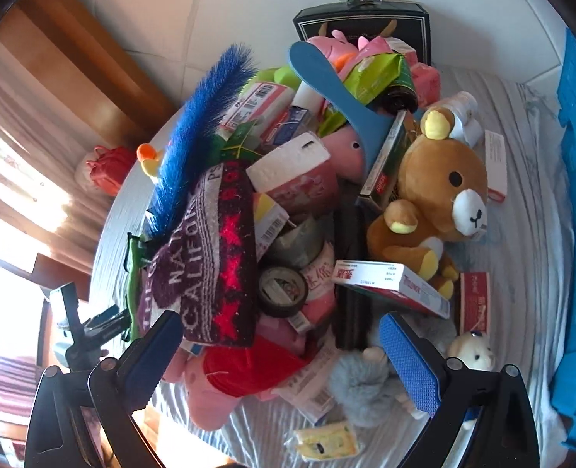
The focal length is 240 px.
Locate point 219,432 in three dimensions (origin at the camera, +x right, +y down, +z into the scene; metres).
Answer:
(-0.100, 0.295, 0.253)

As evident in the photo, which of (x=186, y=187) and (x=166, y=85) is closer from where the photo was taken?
(x=186, y=187)

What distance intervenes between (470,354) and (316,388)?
0.580ft

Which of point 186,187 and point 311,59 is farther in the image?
point 186,187

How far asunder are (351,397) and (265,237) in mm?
184

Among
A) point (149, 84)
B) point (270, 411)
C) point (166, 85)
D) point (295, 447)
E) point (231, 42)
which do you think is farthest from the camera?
point (166, 85)

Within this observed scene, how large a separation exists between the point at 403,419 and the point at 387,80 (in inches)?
16.14

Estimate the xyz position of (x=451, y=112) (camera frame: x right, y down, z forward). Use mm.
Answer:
(169, -126, 179)

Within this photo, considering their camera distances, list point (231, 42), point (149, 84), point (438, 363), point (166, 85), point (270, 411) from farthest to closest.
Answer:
point (166, 85) → point (149, 84) → point (231, 42) → point (270, 411) → point (438, 363)

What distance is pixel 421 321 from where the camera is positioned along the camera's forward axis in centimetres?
18.3

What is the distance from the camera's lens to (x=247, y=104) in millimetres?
340

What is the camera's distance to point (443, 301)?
0.178m

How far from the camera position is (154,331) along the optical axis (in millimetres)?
83

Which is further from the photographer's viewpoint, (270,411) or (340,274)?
(270,411)

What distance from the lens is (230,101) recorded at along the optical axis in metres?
0.274

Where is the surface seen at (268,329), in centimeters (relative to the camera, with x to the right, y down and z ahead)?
(-1.9, 9.3, 21.9)

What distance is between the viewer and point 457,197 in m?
0.175

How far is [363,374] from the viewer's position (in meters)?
0.171

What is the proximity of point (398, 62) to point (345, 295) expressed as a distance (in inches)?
11.04

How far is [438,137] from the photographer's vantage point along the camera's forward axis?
0.617ft

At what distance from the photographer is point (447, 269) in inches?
8.84

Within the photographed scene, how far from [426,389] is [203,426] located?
274 millimetres

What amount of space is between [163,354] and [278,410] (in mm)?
251
